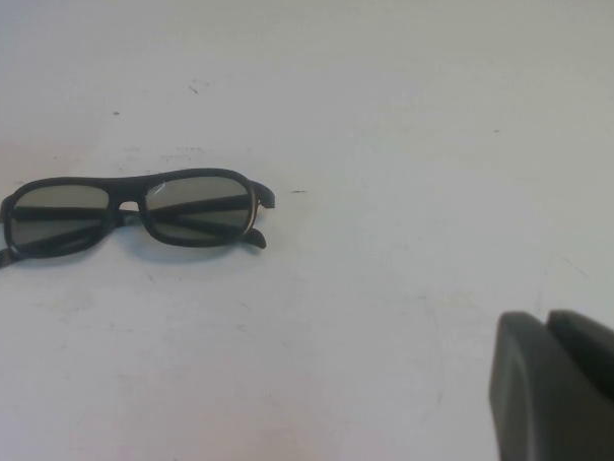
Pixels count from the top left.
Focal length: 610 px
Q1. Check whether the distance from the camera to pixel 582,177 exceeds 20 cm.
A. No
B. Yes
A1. B. Yes

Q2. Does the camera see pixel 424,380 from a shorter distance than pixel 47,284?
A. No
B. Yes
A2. B. Yes

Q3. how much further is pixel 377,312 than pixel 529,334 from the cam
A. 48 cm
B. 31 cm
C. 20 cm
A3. C. 20 cm

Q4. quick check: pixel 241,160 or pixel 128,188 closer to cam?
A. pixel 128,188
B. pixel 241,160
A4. A. pixel 128,188

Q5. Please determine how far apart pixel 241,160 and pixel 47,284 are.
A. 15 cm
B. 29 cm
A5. A. 15 cm

